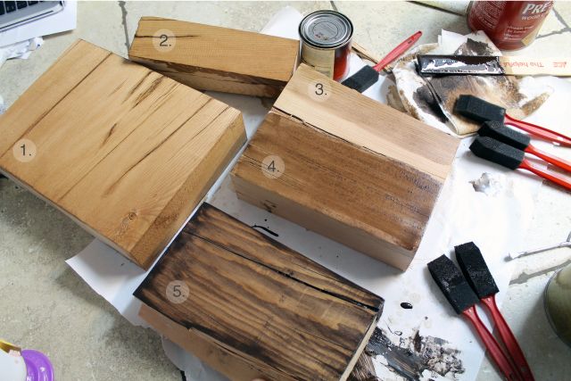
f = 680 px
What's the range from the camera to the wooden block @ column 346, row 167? ~0.810 meters.
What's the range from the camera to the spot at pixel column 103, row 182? ~0.832 meters.
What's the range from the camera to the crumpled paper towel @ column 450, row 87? ~0.928 meters.
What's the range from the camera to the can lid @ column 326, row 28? ~0.896 meters.
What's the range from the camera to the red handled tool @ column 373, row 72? ~0.947 meters.
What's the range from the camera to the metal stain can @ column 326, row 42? ~0.882 meters.
